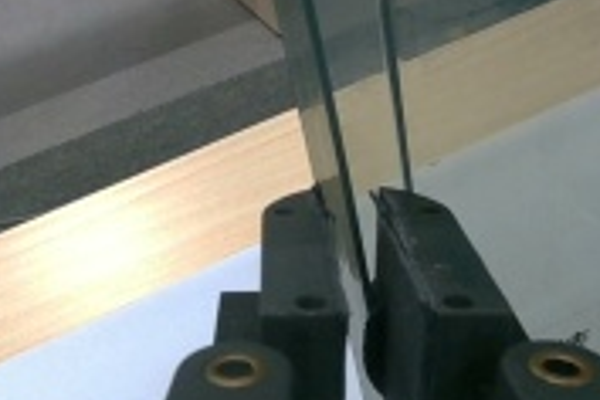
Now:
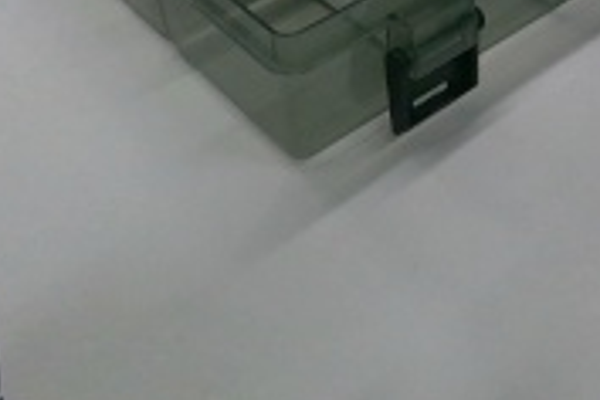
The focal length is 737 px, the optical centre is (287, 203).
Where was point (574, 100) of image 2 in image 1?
out of view
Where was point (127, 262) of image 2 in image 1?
out of view
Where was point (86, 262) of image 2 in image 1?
out of view
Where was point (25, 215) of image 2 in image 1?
out of view
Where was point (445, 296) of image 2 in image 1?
out of view
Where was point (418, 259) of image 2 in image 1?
out of view
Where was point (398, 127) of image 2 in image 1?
out of view
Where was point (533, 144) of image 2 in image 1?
out of view
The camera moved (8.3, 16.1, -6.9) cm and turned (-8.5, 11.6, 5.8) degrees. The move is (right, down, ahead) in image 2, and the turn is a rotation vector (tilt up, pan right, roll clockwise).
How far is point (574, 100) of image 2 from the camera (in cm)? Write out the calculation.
In image 1: out of view, so can't triangulate
Depth by eye ≈ 19.6 cm
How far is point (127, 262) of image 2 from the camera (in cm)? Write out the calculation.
In image 1: out of view, so can't triangulate
Depth by eye ≈ 17.5 cm
